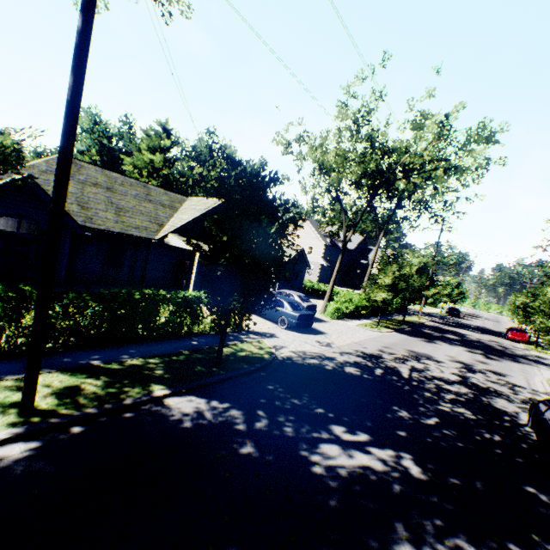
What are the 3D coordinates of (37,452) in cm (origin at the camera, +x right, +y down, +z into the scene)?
(-398, 297, 461)

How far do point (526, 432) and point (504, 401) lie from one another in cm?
278

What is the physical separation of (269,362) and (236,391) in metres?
2.56

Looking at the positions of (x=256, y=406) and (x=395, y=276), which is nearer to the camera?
(x=256, y=406)

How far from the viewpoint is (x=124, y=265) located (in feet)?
60.5

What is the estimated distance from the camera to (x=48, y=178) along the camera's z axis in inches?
655

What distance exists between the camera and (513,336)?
31.1 meters

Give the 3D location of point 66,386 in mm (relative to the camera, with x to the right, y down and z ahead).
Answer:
(-4798, 2562, 6332)

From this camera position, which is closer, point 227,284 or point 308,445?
point 308,445

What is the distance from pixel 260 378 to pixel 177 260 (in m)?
14.9

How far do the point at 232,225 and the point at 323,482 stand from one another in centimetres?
639

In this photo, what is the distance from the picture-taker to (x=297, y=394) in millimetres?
8445

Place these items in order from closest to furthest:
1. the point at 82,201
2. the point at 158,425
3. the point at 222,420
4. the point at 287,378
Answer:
1. the point at 158,425
2. the point at 222,420
3. the point at 287,378
4. the point at 82,201

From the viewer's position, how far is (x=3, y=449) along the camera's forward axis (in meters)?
4.54

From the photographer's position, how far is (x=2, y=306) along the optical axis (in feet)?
23.7

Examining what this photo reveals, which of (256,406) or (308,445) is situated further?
(256,406)

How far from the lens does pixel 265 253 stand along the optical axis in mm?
7602

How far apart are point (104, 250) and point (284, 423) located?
1611cm

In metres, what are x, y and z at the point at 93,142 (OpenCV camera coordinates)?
(-37.16, -27.14, 56.22)

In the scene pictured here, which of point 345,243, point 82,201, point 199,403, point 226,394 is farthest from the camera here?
point 345,243

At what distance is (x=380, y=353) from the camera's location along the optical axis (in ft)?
49.0

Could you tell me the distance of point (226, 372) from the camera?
8.70m

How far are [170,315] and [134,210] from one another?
12365mm
